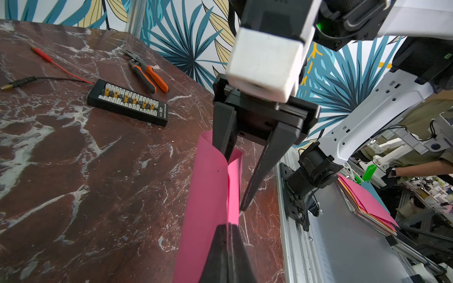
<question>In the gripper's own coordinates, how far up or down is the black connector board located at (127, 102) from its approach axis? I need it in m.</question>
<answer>0.006 m up</answer>
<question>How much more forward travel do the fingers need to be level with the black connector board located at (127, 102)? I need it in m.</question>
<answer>0.266 m</answer>
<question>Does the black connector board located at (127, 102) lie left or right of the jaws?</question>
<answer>Left</answer>
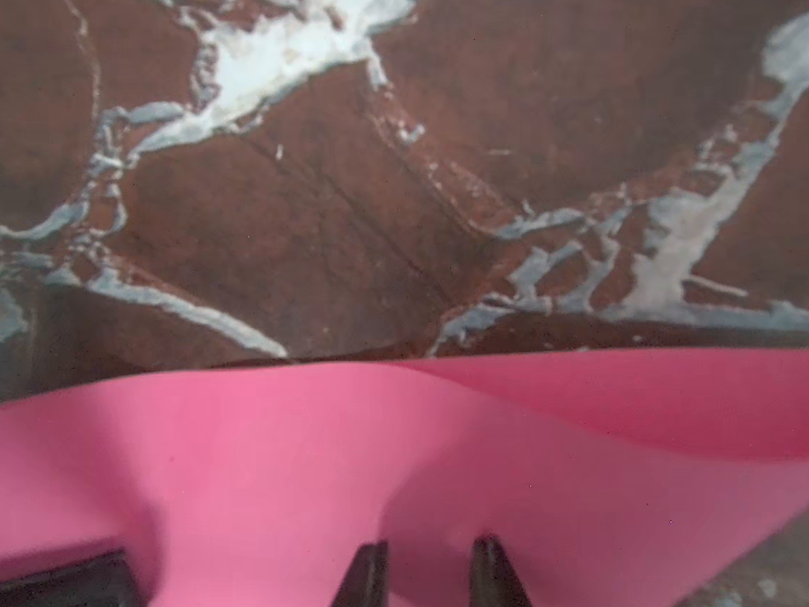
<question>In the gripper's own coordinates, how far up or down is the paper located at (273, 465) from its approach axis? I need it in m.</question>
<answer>0.015 m up</answer>
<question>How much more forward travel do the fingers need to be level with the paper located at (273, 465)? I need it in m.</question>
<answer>0.010 m</answer>
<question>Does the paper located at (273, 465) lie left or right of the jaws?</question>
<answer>Left</answer>
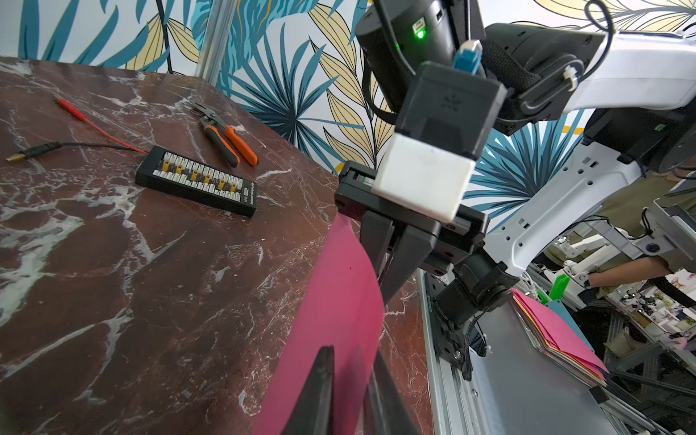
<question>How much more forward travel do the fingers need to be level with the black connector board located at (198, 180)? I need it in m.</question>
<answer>0.262 m</answer>
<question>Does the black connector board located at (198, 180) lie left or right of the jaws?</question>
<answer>Left</answer>
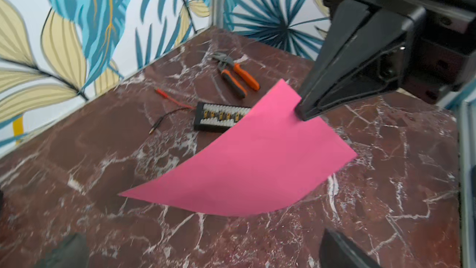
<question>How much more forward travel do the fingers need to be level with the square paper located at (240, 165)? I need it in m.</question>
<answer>0.103 m</answer>
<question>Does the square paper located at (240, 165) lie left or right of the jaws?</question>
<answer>Right</answer>
